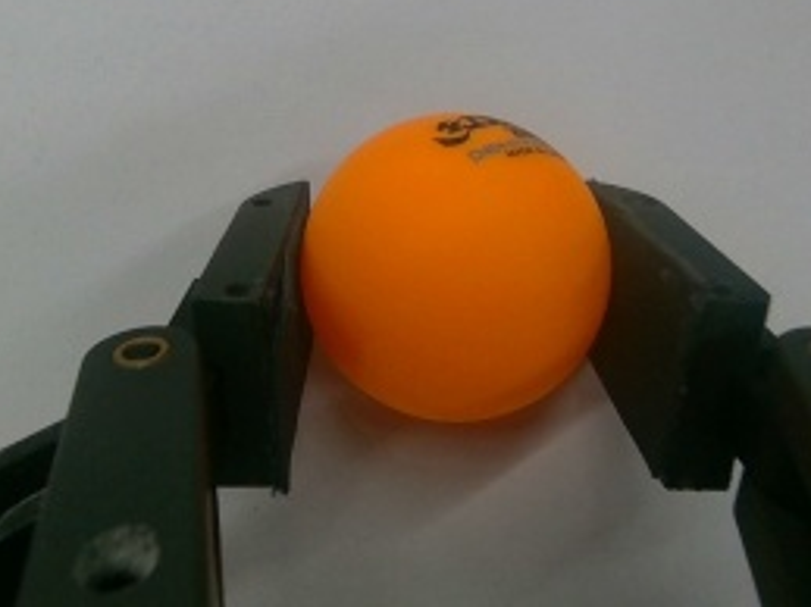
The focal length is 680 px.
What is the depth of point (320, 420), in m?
0.102
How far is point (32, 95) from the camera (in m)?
0.133
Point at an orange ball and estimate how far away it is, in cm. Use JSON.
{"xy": [455, 248], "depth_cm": 6.6}
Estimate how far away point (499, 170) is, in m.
0.067
